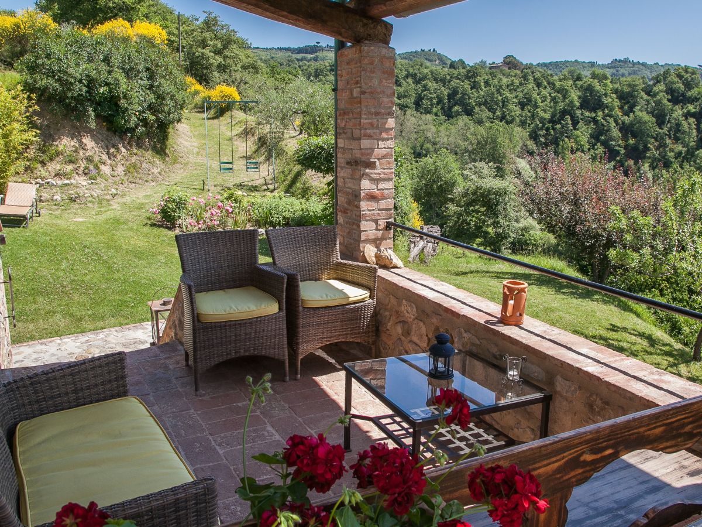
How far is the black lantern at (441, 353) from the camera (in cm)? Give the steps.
Opposite edges: (442, 332), (441, 379)
True size ≈ 22.7 cm
Size in pixels = √((442 − 441)² + (379 − 332)²) = 47 px
Focal length ≈ 570 px
Distance from the camera = focal length × true size / size in pixels = 570 × 22.7 / 47 = 275.3 cm
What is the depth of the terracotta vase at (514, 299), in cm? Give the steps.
Opposite edges: (516, 280), (510, 325)
True size ≈ 24.1 cm
Size in pixels = √((516 − 510)² + (325 − 280)²) = 45 px
Distance from the camera = focal length × true size / size in pixels = 570 × 24.1 / 45 = 305.3 cm
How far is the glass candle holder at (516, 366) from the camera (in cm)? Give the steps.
Opposite edges: (514, 356), (514, 381)
True size ≈ 11.8 cm
Size in pixels = 381 − 356 = 25 px
Distance from the camera = focal length × true size / size in pixels = 570 × 11.8 / 25 = 269.0 cm
